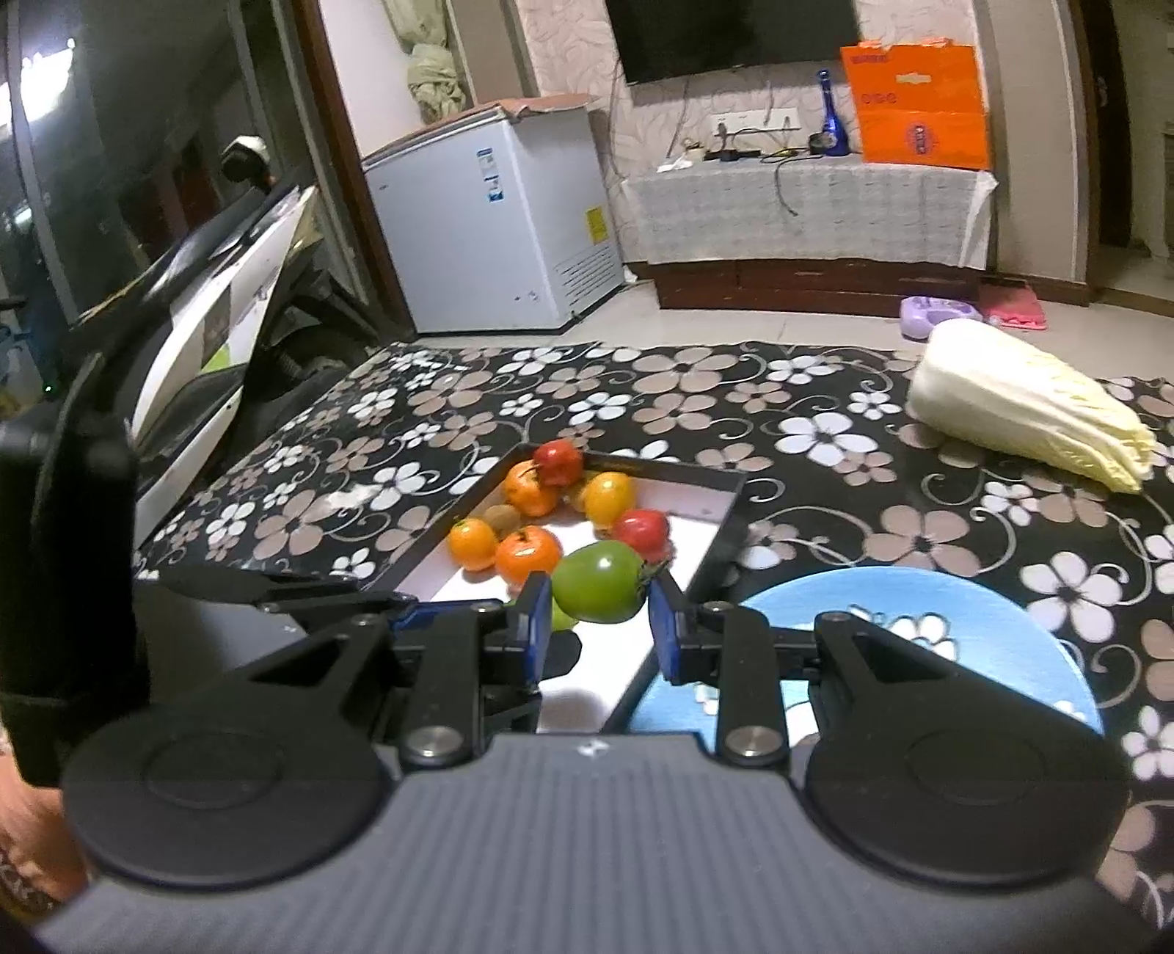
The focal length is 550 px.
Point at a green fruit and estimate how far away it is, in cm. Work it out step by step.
Position in the image: (601, 584)
Opposite edges: (599, 542), (599, 623)
Apparent size = 623 − 542 = 81 px
Real size ≈ 2.2 cm
Distance from the camera = focal length × real size / apparent size = 550 × 2.2 / 81 = 14.9 cm
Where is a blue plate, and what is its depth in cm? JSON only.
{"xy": [968, 624], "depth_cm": 20.6}
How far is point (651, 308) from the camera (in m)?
2.047
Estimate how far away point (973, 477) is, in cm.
31.2
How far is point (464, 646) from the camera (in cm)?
7.9
